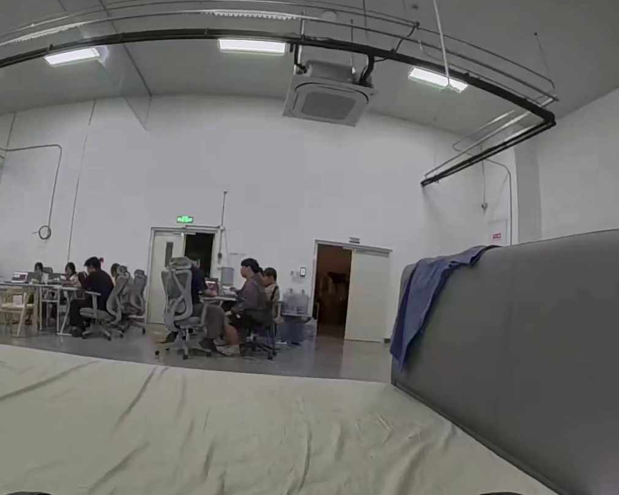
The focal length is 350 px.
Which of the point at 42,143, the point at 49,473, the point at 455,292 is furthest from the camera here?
the point at 42,143

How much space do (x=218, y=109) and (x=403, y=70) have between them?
4.026m

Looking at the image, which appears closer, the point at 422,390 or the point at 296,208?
the point at 422,390

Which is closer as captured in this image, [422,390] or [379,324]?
[422,390]

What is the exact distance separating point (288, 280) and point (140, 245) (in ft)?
10.664

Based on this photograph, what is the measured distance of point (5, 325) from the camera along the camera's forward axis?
376.4 centimetres

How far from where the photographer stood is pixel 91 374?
962 millimetres

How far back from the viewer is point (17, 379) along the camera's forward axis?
75.6 centimetres

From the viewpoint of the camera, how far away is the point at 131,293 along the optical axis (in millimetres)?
5184

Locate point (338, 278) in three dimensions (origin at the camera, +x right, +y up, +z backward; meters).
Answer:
(0.649, -0.672, -7.721)

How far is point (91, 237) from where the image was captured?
6685 millimetres

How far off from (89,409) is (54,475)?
33.8 centimetres

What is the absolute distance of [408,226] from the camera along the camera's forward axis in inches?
310.52

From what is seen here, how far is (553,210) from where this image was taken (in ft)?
21.472

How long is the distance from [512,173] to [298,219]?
5030 mm

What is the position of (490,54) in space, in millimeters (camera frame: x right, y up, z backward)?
(2967, 3277, -4815)

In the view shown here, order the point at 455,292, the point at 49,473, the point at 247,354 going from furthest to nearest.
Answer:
the point at 247,354 → the point at 455,292 → the point at 49,473

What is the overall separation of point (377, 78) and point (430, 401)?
697.7 cm

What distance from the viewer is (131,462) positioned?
47.5cm

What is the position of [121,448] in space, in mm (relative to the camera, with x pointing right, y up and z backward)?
(-356, -369, -516)

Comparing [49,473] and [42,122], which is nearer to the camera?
[49,473]

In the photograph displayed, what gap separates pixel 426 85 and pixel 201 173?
16.498 ft

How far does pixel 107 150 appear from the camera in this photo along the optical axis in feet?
22.976
